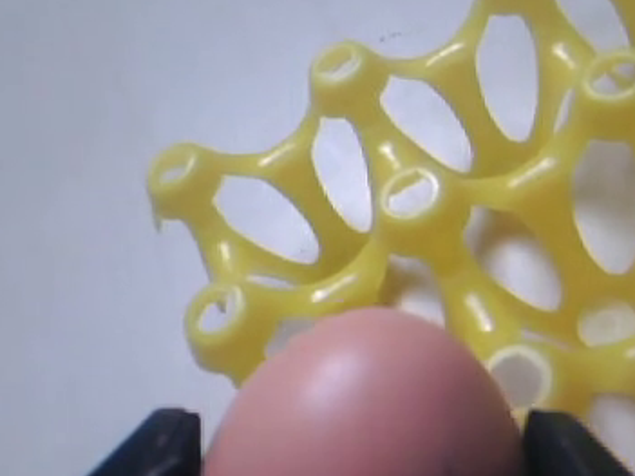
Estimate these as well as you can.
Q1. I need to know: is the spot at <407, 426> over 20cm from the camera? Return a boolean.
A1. False

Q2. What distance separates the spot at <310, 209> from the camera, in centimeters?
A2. 23.3cm.

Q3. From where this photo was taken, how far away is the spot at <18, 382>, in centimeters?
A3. Close to 26.6cm.

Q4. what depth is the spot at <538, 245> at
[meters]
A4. Close to 0.222m.

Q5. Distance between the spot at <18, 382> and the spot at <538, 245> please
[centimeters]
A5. Close to 15.4cm.

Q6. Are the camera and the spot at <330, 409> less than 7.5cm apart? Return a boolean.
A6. False

